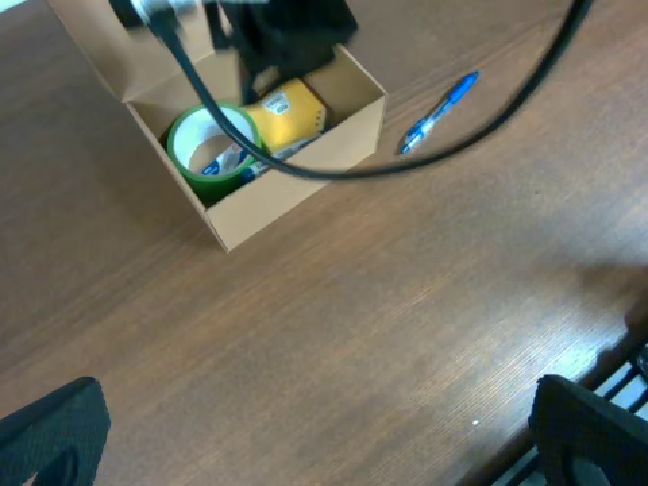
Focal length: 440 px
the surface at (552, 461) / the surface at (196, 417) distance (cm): 35.9
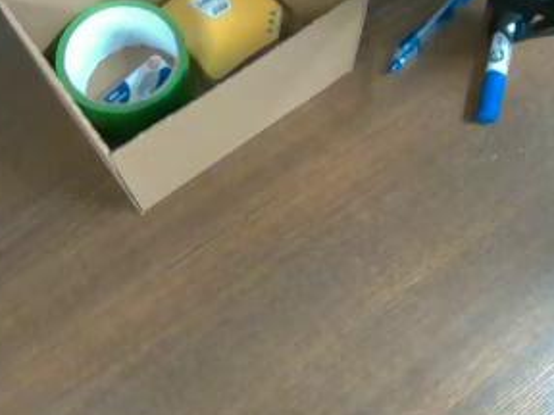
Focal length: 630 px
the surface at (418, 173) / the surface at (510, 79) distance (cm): 10.9
